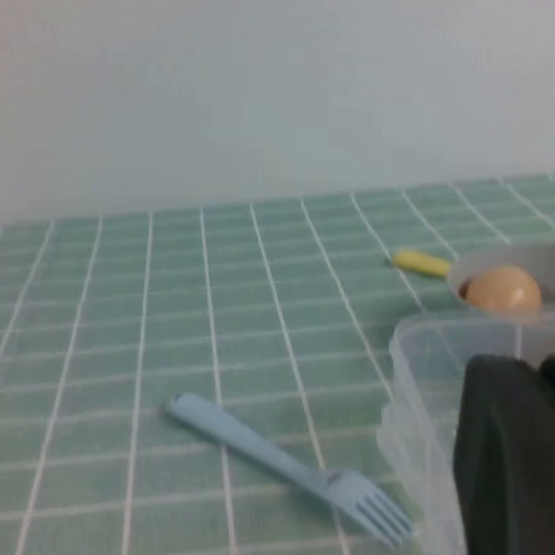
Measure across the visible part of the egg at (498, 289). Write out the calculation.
True span ≈ 4.2 cm
Endpoints: (467, 289), (539, 289)
Span in the image = 539 - 467 = 72 px
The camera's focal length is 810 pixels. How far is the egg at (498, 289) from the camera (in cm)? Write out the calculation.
Distance = focal length × true span / span in the image = 810 × 4.2 / 72 = 47.2 cm
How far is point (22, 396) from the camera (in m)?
0.501
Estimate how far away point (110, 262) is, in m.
0.692
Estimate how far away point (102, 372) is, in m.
0.520
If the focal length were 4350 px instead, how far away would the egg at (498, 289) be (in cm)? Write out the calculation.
Distance = focal length × true span / span in the image = 4350 × 4.2 / 72 = 253.8 cm
